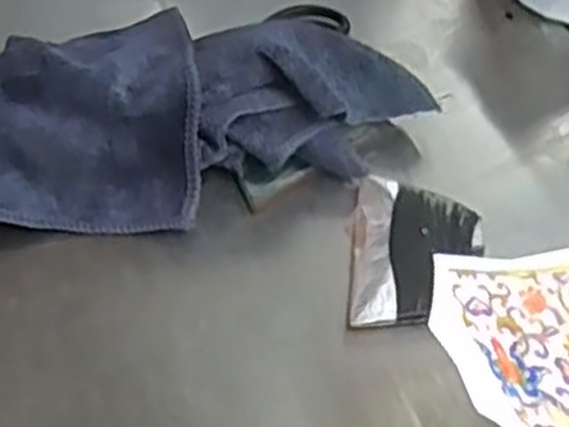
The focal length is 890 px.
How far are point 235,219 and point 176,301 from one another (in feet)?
0.19

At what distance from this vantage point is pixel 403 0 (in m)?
0.57

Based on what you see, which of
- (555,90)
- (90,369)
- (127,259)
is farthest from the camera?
(555,90)

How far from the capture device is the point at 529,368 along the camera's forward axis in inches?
11.82

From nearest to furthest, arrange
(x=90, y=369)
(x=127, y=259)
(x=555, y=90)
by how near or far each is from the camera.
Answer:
1. (x=90, y=369)
2. (x=127, y=259)
3. (x=555, y=90)

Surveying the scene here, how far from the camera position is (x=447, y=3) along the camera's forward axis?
0.55 m

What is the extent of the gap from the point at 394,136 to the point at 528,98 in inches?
3.36

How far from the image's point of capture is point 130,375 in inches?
14.93

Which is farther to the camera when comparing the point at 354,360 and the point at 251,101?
the point at 251,101

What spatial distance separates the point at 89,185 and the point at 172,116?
2.13 inches

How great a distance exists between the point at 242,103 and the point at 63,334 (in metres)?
0.14

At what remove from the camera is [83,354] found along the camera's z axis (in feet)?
1.27

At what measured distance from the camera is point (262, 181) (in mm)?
446

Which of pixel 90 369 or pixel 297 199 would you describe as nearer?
pixel 90 369

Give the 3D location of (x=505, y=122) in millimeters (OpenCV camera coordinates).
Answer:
(121, -50, 511)

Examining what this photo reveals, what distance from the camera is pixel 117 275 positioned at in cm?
41.5

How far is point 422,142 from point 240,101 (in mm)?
104

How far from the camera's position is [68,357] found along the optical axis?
0.39m

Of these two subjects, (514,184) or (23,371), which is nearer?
(23,371)

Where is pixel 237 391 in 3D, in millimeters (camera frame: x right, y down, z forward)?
(-20, 76, 377)

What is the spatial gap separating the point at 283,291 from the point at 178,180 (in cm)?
7.4

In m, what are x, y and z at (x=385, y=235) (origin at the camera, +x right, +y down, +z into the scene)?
(0.046, 0.010, 0.425)

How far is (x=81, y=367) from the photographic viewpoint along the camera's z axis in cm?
38.3
